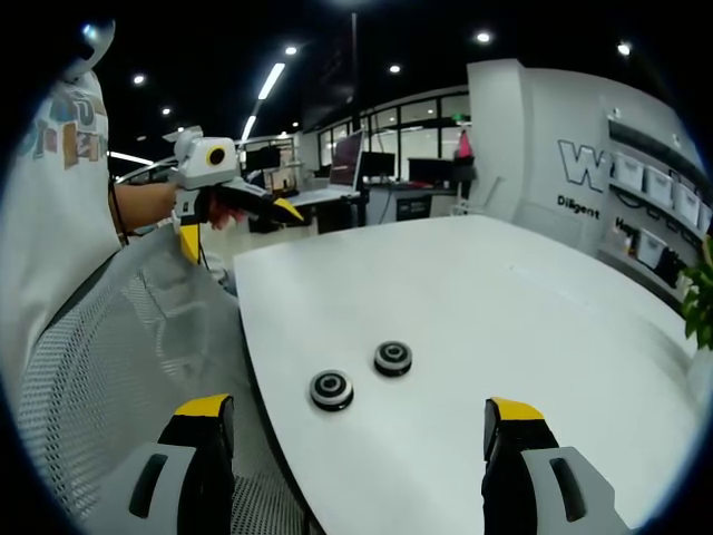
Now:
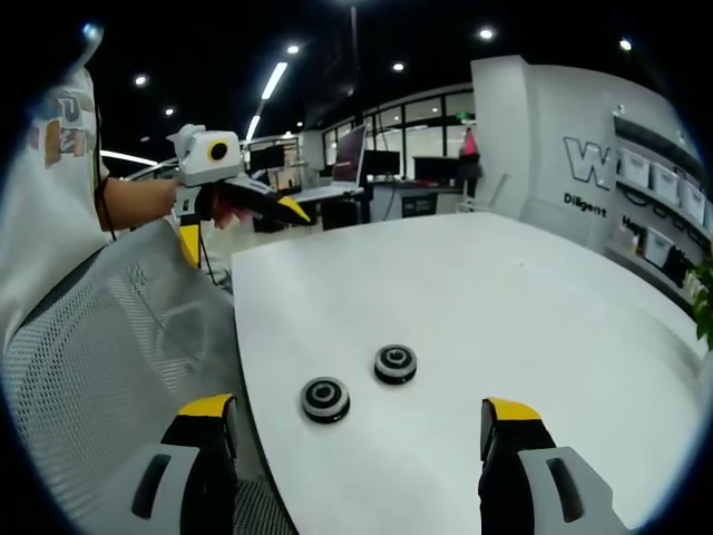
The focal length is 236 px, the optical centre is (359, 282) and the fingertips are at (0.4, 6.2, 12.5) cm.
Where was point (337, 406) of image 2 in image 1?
[343, 396]
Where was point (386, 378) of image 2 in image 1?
[384, 371]
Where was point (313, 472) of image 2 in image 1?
[323, 454]
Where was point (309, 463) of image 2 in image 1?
[319, 446]
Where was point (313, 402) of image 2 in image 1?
[321, 392]
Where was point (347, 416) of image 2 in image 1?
[351, 405]
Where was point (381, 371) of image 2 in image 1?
[380, 365]
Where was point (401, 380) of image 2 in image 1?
[398, 373]
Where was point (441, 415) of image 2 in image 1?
[436, 404]
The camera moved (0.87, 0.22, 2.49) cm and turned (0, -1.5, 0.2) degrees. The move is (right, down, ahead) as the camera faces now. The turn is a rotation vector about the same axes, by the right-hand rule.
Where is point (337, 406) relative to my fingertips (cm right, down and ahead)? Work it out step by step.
In image 1: (343, 396)
Lens distortion: small
Without the rotation = (343, 396) rotated by (0, 1.5, -0.2) degrees = (350, 396)
Parallax in x = 350 - 337 = 13 px
Pixels from centre = 350 - 359 = -9 px
Depth = (focal length * move right - pixels from centre * move ahead) / parallax = (236 * 0.87 - (-9) * 2.49) / 13 = (205.32 - (-22.41)) / 13 = 227.73 / 13 = 17.5 cm
Right of the camera ~ -1.8 cm
Down from the camera ~ 10.3 cm
From the fingertips = (right, down, depth) - fingertips = (-1.8, 10.3, 17.5) - (0.4, 6.2, 12.5) = (-2.2, 4.1, 5.0) cm
Between the fingers? no
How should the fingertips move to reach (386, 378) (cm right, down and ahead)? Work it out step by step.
In image 1: (384, 371)
Lens distortion: small
Without the rotation = (384, 371) rotated by (0, 1.5, -0.2) degrees = (391, 371)
Parallax in y = 371 - 378 = -7 px, too small to triangulate
Depth by eye ~ 21.2 cm
Right of the camera ~ 2.6 cm
Down from the camera ~ 9.2 cm
From the fingertips = (right, down, depth) - fingertips = (2.6, 9.2, 21.2) - (0.4, 6.2, 12.5) = (2.2, 3.0, 8.7) cm
Between the fingers? no
